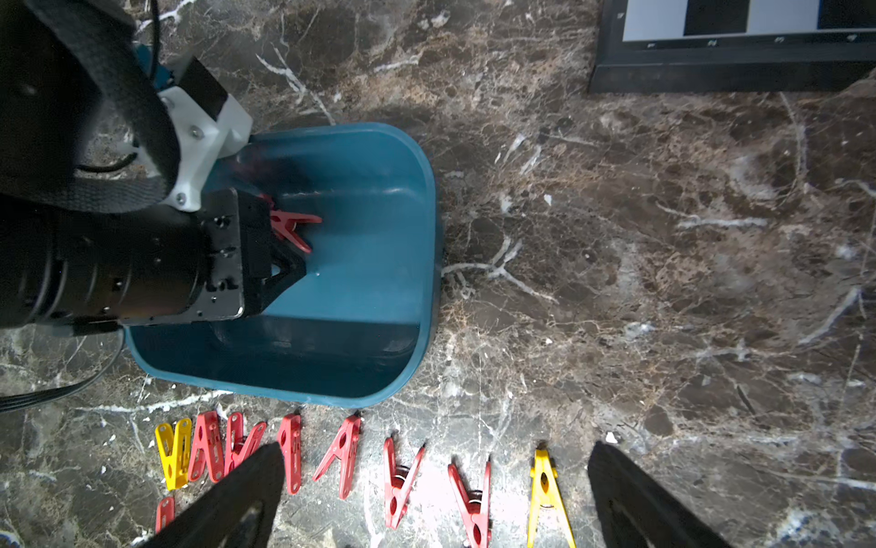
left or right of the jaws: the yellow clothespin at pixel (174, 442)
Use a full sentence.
From the hand's current position, the yellow clothespin at pixel (174, 442) is to the left.
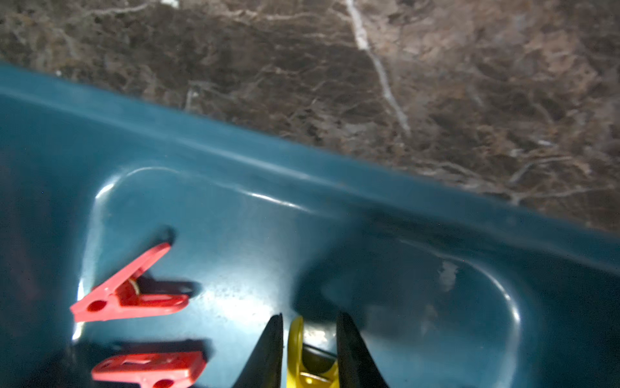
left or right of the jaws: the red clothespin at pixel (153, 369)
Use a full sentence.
From the hand's current position, the red clothespin at pixel (153, 369) is to the left.
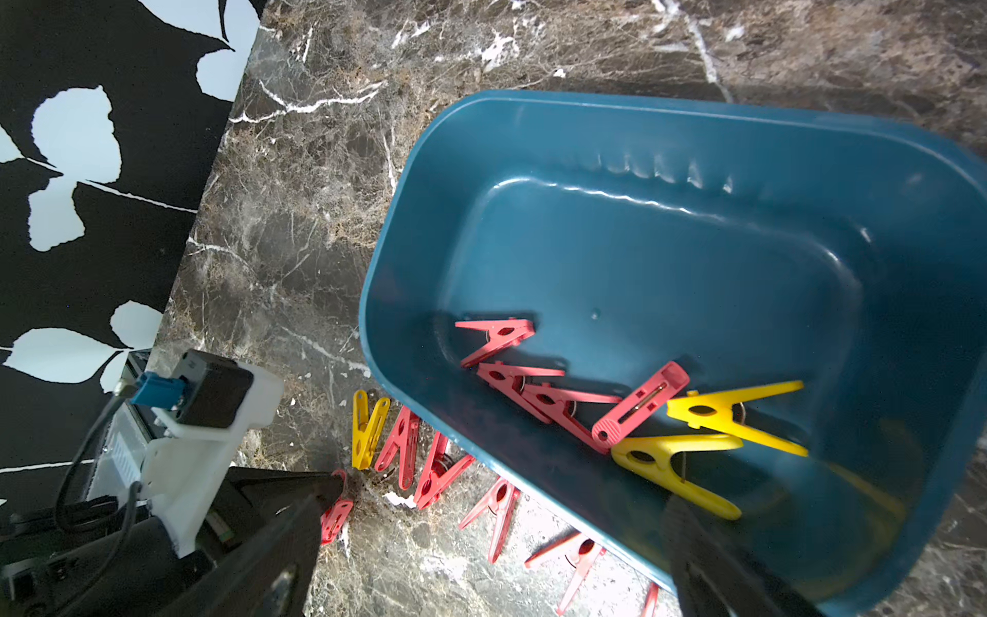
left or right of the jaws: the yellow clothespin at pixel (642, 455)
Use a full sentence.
From the hand's current position, the yellow clothespin at pixel (642, 455) is to the right.
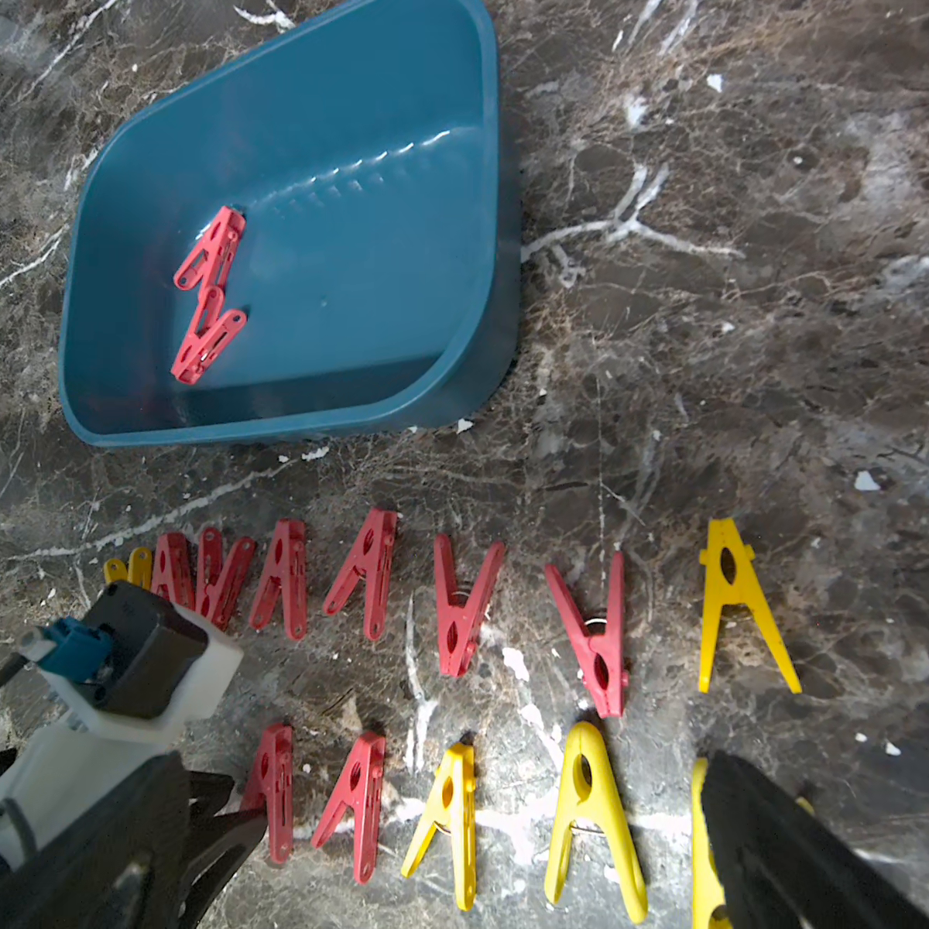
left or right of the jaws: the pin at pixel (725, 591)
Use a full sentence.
From the hand's current position, the pin at pixel (725, 591) is to the right.
